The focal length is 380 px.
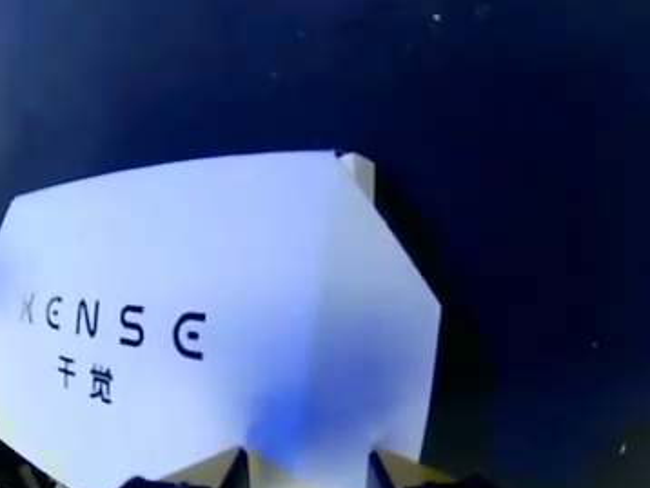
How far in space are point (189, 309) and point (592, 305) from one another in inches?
6.21

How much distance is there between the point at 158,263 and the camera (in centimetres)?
13.3

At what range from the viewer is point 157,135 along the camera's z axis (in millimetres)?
179

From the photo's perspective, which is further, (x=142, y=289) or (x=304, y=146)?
(x=304, y=146)

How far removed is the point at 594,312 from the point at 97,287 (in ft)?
0.690

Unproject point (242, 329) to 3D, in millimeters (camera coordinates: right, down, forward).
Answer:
(-27, 28, 120)

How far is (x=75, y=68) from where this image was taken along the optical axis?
19.4 centimetres

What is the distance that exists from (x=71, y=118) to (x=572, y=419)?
327 mm

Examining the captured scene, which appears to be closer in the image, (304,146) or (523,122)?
(523,122)

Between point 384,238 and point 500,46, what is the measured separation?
0.095m

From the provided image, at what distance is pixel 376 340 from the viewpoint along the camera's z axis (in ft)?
0.387

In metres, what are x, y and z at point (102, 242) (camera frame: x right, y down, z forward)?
(-0.095, -0.004, 0.145)

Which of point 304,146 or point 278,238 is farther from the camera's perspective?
point 304,146

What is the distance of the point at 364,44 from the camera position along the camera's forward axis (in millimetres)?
143

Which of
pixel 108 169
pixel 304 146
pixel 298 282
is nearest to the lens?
pixel 298 282

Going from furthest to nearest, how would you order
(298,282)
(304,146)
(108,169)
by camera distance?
1. (108,169)
2. (304,146)
3. (298,282)

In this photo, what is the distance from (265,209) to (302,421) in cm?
7.0

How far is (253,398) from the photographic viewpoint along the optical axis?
0.116m

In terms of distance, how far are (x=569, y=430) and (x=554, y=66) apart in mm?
157

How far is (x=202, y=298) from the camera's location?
0.125m

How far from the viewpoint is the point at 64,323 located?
14.6 cm

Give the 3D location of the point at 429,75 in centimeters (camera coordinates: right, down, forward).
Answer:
(4.1, -6.8, 13.7)

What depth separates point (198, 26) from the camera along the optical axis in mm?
164
